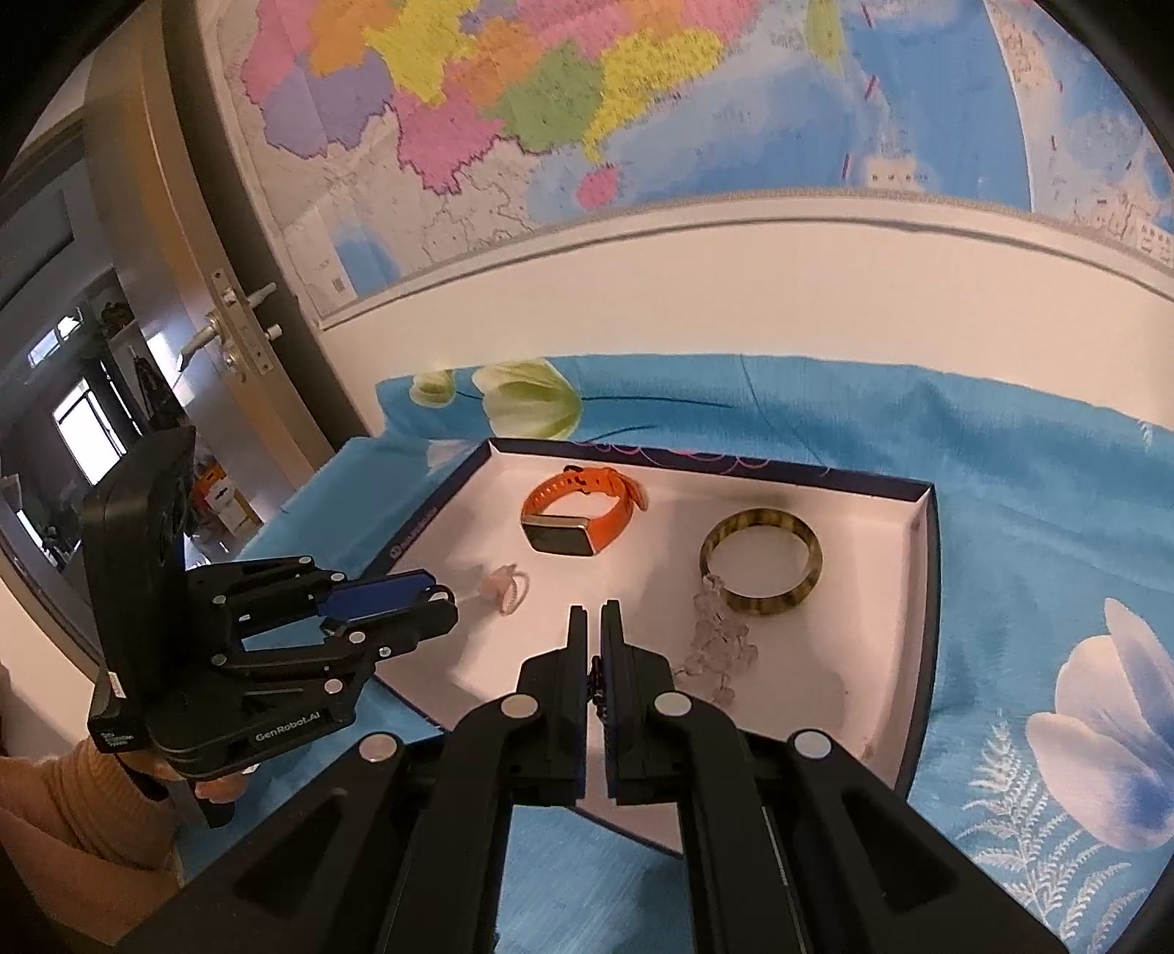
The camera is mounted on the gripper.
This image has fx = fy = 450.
(1) Provide the 3D position vector of the orange smartwatch in the camera's frame, axes x right, y down, z forward, in centimeters.
Solution: (-2.1, 1.5, 25.1)
(2) Write the position of the map relative to the camera as x, y, z, in centimeters, using the axes x right, y down, z forward.
Solution: (-13.9, -29.7, 27.7)
